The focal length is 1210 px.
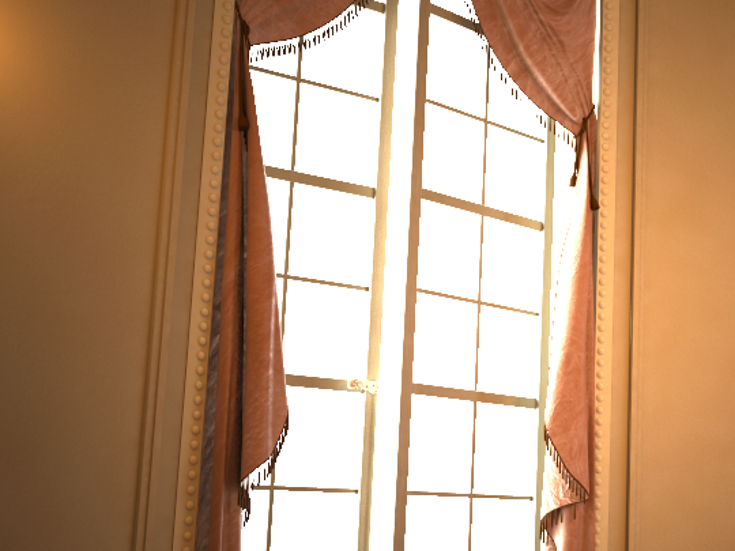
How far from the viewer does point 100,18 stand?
3.18 m

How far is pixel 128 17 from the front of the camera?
10.6 feet

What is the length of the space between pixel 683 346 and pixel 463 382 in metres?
0.78

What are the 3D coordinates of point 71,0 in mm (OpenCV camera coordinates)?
(-711, -669, 3128)

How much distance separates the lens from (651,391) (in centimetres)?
393

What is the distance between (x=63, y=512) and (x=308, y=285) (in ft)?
3.57

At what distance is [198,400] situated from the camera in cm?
324

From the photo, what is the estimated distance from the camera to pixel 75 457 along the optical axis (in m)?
3.00

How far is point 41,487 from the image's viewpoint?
2930 millimetres

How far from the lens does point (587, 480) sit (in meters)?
3.72

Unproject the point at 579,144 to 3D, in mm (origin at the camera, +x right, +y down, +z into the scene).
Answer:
(710, -442, 4035)

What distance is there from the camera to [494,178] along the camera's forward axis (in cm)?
408

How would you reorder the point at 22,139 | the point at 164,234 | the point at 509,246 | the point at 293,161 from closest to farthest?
the point at 22,139 < the point at 164,234 < the point at 293,161 < the point at 509,246

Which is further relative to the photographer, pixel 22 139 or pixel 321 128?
pixel 321 128

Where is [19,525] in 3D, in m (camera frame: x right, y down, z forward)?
(-0.78, 0.57, 2.88)

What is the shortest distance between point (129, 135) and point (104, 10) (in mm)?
315

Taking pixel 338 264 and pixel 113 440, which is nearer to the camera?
pixel 113 440

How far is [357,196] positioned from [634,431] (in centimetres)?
118

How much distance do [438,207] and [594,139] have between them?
612 millimetres

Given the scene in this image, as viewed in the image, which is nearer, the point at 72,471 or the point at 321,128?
the point at 72,471

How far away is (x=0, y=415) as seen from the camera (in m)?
2.88

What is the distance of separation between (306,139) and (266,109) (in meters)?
0.15

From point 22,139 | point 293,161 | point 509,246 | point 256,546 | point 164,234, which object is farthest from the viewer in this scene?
point 509,246
